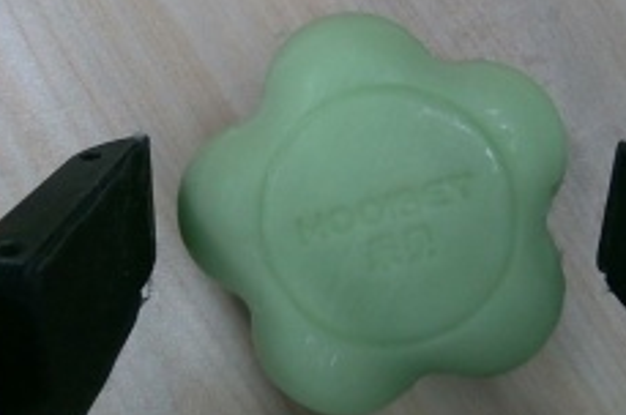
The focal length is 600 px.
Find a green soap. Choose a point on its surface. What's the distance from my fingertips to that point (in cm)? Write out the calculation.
Where the fingertips would meet: pixel (365, 159), depth ≈ 11.2 cm
Green soap: pixel (364, 200), depth ≈ 8.9 cm
Ahead = object depth - fingertip depth = 8.9 - 11.2 = -2.3 cm
Right of the fingertips ≈ -0.2 cm
Down from the fingertips ≈ 0.5 cm
Distance = √(ahead² + right² + down²) = √((-2.3)² + (-0.2)² + 0.5²) = 2.4 cm
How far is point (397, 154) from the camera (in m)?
0.090
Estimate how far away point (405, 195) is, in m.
0.089
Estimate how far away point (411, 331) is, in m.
0.089
